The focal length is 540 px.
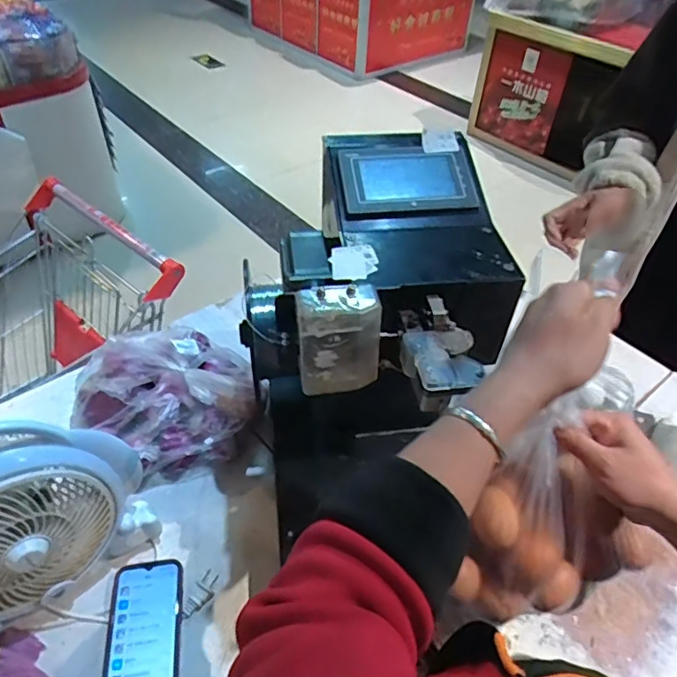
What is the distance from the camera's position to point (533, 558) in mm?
455

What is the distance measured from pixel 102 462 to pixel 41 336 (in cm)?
83.8

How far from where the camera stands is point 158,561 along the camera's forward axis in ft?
2.144

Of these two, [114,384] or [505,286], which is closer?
[505,286]

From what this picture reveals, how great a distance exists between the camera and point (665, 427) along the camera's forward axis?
810mm

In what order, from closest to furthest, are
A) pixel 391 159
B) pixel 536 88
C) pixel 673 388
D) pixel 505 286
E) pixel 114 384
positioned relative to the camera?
pixel 505 286 < pixel 391 159 < pixel 114 384 < pixel 673 388 < pixel 536 88

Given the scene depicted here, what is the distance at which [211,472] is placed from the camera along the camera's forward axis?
2.446 feet

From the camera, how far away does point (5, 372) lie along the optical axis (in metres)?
1.230

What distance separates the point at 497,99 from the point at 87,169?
1875 mm

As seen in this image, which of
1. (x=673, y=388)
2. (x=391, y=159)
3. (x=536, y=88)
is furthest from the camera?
(x=536, y=88)

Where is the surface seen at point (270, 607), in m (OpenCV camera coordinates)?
(-0.037, 0.145, 0.290)

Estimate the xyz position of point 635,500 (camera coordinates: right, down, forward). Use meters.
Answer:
(0.237, 0.129, 0.429)

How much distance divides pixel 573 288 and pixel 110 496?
513 mm

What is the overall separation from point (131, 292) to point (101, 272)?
0.237 feet

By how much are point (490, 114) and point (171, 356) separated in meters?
2.394

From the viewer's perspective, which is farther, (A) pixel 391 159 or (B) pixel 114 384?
(B) pixel 114 384

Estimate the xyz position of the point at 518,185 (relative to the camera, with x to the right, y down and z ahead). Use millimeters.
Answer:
(882, -752, 2638)

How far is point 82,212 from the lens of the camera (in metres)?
1.061

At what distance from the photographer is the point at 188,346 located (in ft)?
2.702

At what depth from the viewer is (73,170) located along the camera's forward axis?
2188 mm

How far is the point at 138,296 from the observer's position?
38.11 inches

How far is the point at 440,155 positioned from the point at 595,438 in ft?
1.022
